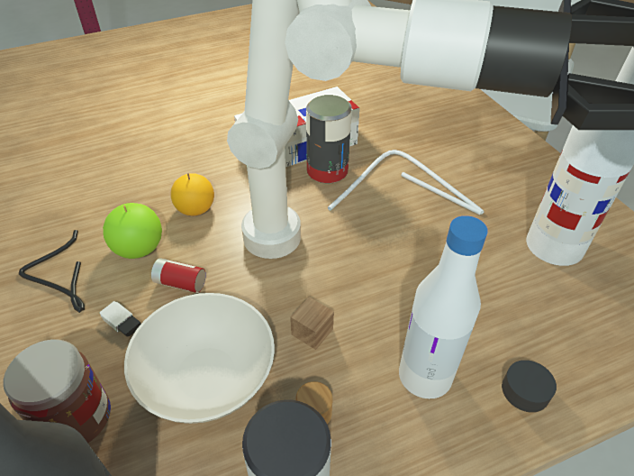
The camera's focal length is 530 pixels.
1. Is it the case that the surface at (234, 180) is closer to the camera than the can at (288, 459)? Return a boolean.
False
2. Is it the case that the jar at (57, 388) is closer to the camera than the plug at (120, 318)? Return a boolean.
True
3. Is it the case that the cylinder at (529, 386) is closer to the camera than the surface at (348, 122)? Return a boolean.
True
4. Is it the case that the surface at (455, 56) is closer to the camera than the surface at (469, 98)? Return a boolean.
True
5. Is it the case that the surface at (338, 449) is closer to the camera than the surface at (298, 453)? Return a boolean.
False
